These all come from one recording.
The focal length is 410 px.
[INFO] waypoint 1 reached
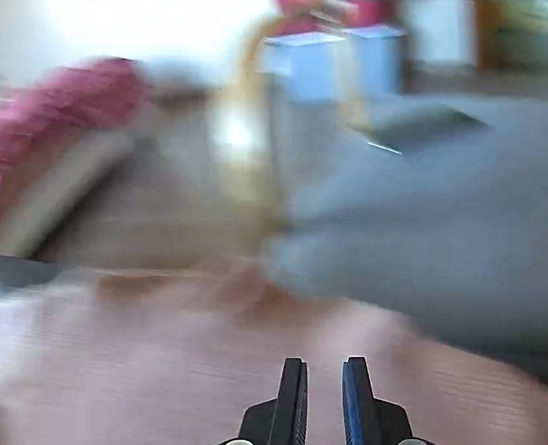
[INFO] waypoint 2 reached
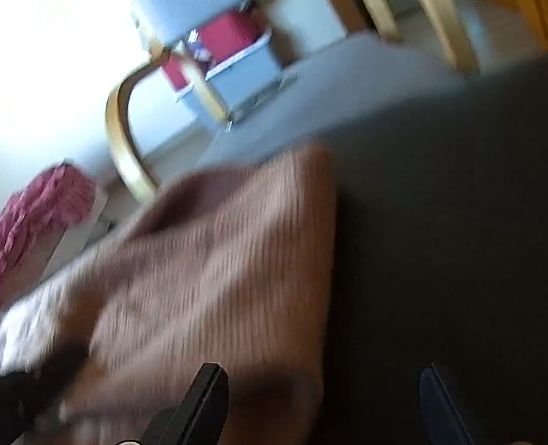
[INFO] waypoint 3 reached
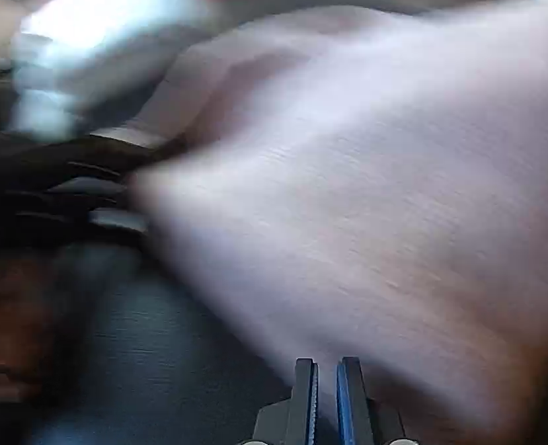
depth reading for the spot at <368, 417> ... 0.08 m
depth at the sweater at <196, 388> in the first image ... 0.21 m
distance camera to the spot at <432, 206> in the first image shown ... 0.44 m
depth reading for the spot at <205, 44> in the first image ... 2.31 m
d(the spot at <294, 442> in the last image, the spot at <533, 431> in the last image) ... 0.11 m
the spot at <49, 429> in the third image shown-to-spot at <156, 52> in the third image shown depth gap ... 0.27 m
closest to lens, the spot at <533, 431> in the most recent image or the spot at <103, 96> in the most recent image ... the spot at <533, 431> in the most recent image
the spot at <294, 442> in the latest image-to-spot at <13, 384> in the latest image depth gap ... 0.07 m
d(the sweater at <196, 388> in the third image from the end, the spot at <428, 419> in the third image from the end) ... 0.12 m
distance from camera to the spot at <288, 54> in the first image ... 1.86 m
